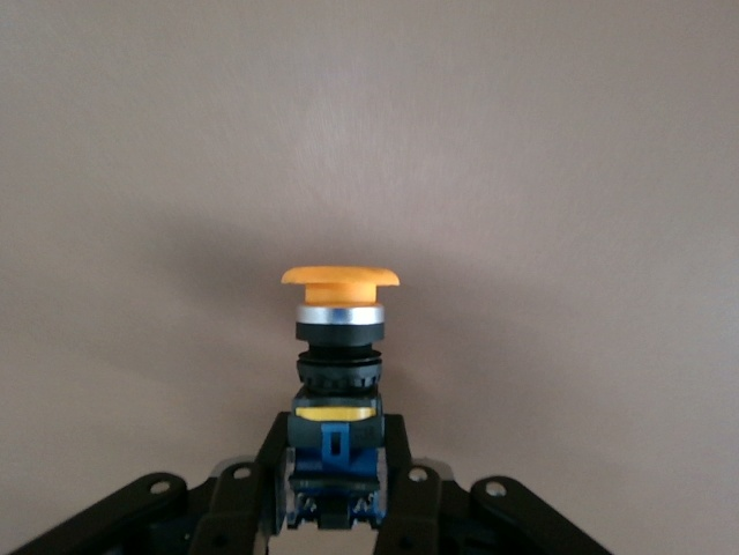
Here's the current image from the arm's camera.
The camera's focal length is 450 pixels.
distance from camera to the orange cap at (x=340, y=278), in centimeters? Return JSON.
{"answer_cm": 13.5}

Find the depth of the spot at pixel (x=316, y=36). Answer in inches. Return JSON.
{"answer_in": 7.8}

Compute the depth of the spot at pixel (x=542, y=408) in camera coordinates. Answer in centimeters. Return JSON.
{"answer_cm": 22.4}

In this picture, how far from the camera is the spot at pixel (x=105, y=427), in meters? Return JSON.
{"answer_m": 0.224}

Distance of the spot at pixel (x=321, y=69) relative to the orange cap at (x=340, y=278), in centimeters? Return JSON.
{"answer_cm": 11.4}

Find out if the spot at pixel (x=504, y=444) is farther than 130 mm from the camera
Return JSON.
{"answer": true}

